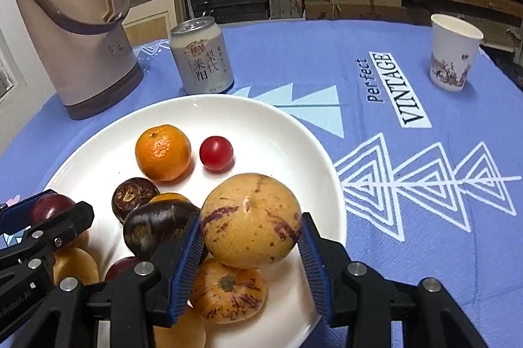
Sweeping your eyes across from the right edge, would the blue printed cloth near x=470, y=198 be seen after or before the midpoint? Before.
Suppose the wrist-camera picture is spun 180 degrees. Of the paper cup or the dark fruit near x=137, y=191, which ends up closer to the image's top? The dark fruit.
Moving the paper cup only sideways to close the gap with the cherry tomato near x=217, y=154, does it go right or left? Left.
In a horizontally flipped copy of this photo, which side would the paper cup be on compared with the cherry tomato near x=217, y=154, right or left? Left.
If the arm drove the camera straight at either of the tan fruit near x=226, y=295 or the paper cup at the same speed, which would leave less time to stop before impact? The tan fruit.
